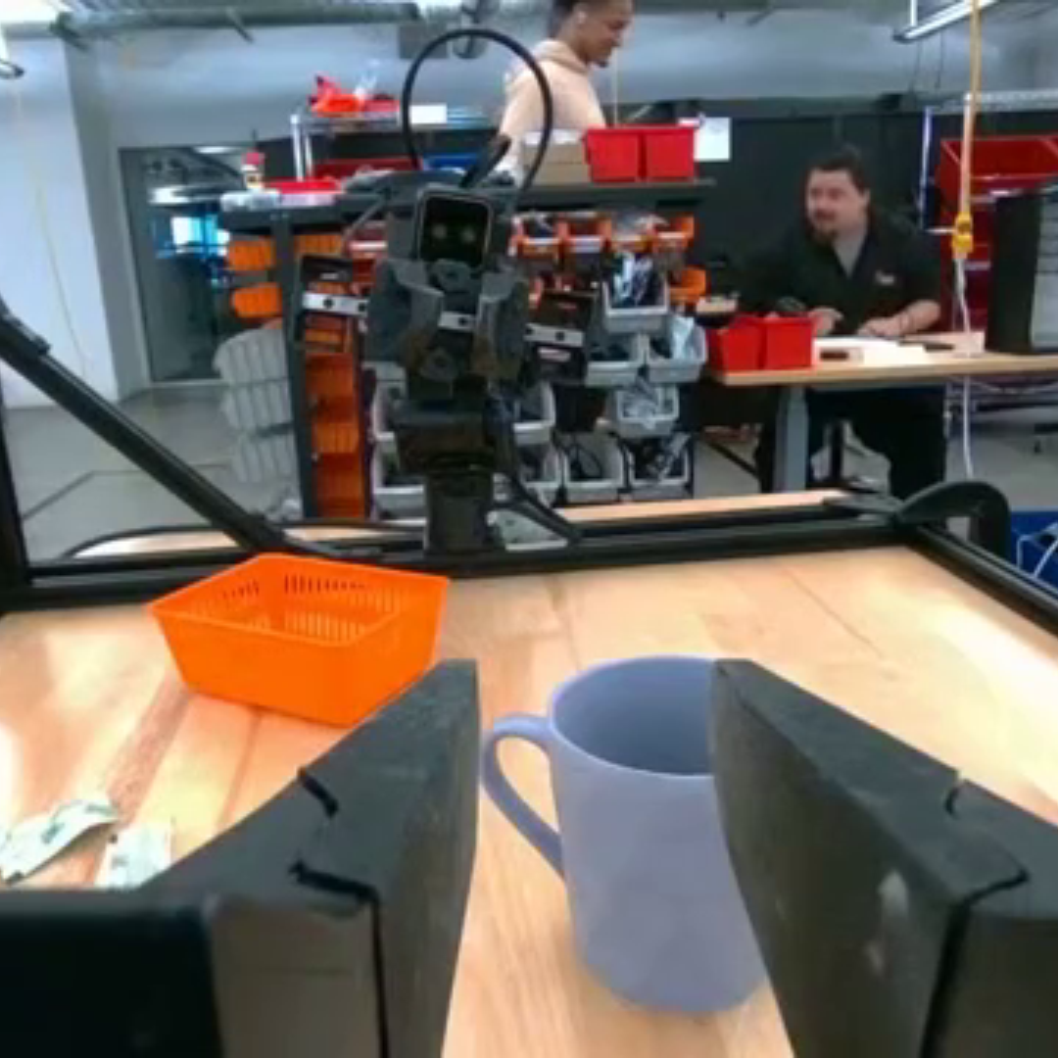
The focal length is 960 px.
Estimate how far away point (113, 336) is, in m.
5.024
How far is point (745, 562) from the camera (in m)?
0.759
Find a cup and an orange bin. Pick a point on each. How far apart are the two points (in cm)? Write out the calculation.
Cup: at (633, 850), depth ≈ 29.7 cm
Orange bin: at (312, 659), depth ≈ 50.8 cm
Gap across the image ≈ 14.5 cm
Depth gap = 50.8 − 29.7 = 21.1 cm
Straight-line distance = √(gap across the image² + depth gap²) = √(14.5² + 21.1²) = 25.6 cm
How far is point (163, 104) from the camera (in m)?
4.880
